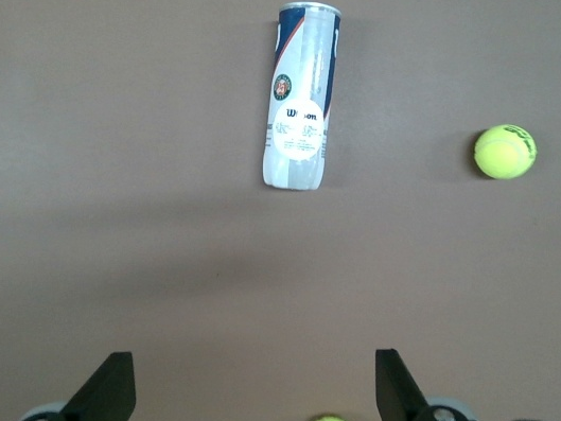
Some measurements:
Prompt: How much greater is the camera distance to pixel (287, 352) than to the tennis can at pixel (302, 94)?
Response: 112 mm farther.

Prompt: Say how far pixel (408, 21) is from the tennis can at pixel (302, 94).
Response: I get 180 mm.

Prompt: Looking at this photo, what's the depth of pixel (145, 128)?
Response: Estimated at 544 mm.

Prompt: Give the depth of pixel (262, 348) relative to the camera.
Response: The depth is 582 mm.

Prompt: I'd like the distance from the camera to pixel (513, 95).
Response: 524 mm, roughly.

